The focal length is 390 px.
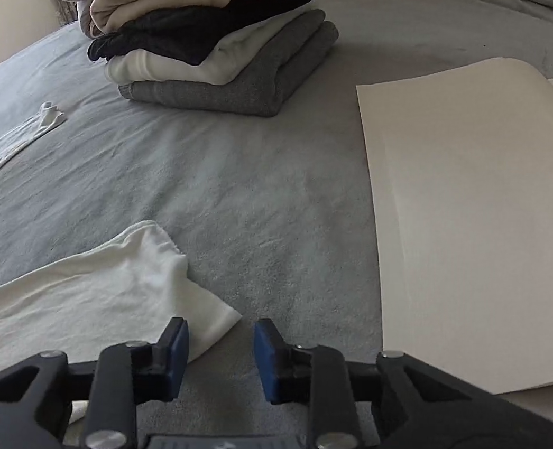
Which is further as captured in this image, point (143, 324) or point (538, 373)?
point (143, 324)

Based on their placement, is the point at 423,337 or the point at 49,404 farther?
the point at 423,337

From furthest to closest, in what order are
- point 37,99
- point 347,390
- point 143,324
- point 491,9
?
point 37,99, point 491,9, point 143,324, point 347,390

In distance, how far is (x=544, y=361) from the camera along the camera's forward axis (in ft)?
0.384

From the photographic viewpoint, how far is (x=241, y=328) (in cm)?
16.1

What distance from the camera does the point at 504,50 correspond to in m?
0.308

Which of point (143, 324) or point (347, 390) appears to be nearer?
point (347, 390)

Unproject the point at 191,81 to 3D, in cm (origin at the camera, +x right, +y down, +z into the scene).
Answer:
(-7.0, -12.3, 31.8)

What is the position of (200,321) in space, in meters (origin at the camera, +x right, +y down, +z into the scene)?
(-0.032, 0.042, 0.164)

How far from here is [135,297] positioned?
0.590 ft

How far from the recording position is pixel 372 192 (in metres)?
0.202

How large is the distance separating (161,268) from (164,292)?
0.64 inches

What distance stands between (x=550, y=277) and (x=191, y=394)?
158 mm

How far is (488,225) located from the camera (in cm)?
16.6

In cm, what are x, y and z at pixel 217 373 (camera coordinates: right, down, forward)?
(-2.2, 5.9, 14.7)

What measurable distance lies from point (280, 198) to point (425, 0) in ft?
1.277

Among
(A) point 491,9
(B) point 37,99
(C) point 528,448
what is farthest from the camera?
(B) point 37,99

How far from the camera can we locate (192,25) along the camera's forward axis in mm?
252

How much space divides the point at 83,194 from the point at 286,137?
15.6 centimetres

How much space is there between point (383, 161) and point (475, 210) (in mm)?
63

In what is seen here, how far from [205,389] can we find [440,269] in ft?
0.356

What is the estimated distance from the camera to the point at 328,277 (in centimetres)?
17.2

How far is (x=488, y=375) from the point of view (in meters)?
0.122
